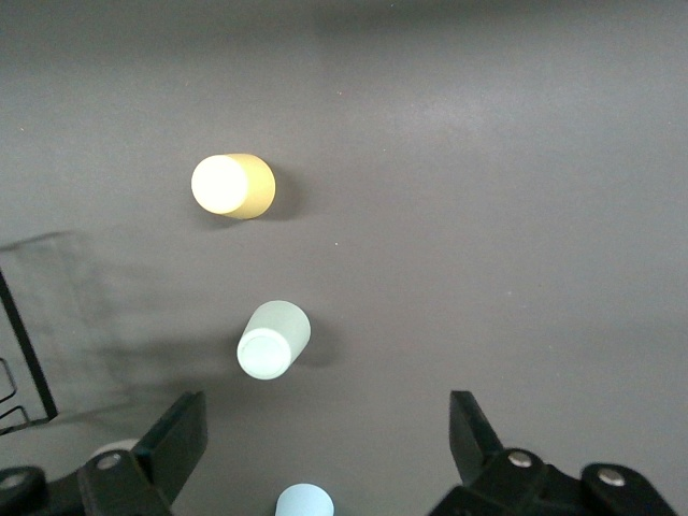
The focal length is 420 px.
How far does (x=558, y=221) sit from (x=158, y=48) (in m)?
0.499

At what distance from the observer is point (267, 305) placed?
1.643 ft

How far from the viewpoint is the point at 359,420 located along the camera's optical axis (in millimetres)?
530

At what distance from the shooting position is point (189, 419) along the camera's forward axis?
13.7cm

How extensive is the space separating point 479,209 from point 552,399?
25.9cm

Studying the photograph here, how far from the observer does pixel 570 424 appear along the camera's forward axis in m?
0.526

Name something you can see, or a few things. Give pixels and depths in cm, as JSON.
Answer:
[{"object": "yellow cup", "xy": [231, 184], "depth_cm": 40.5}]

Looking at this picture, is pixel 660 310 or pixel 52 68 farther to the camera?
pixel 660 310

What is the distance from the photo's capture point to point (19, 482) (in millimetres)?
96

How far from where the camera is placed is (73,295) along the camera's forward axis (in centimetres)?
51.1

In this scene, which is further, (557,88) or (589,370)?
(589,370)

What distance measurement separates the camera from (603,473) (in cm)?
9.8

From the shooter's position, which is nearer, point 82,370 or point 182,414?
point 182,414

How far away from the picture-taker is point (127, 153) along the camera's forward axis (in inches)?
19.01

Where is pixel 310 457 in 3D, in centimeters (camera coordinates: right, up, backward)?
(-4.8, -25.8, -53.9)

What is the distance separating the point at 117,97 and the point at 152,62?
0.185 feet

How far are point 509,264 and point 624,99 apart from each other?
223 millimetres

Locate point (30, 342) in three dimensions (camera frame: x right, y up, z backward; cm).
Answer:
(-39.9, -10.5, -52.0)
